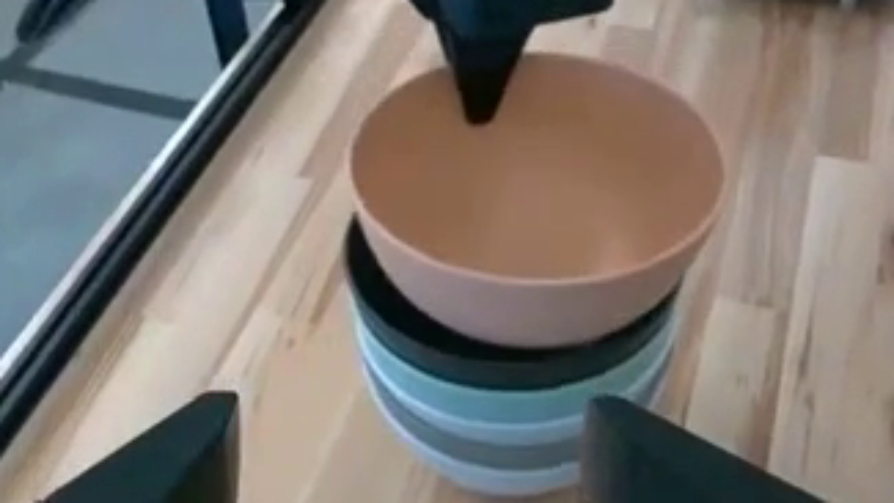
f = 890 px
**Need the left-right offset of the peach-orange bowl at (540, 213) wrt the fingertips.**
7.7 cm right

**side-to-side offset of the black bowl at (466, 361) from fingertips**
3.6 cm right

**If the hand keeps moving straight where it points, how far until the fingertips are level with the black bowl at (466, 361)?**
22.4 cm

**gripper pushed 60 cm where it points... still short of the peach-orange bowl at (540, 213)? (Y/N)**
N

